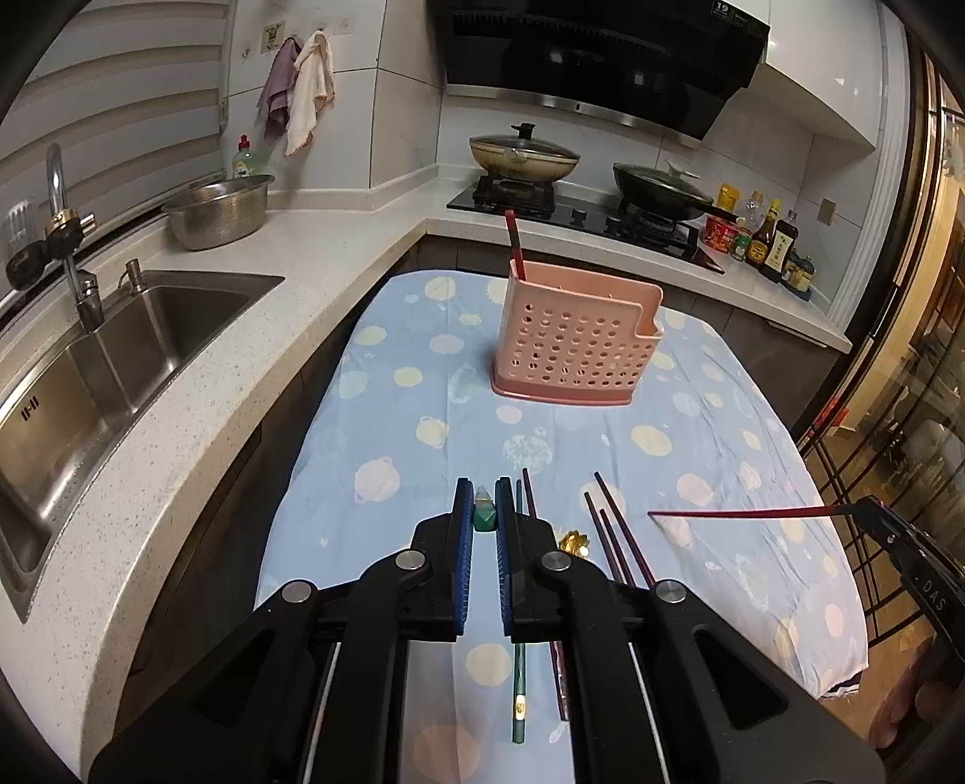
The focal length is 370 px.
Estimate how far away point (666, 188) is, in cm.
79.4
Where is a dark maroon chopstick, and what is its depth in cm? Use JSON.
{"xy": [621, 521], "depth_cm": 32.3}
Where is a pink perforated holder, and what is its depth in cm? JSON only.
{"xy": [581, 336], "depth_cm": 38.0}
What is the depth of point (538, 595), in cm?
6.7
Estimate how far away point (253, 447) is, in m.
0.32
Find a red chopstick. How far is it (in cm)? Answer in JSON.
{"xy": [511, 216], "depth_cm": 29.2}
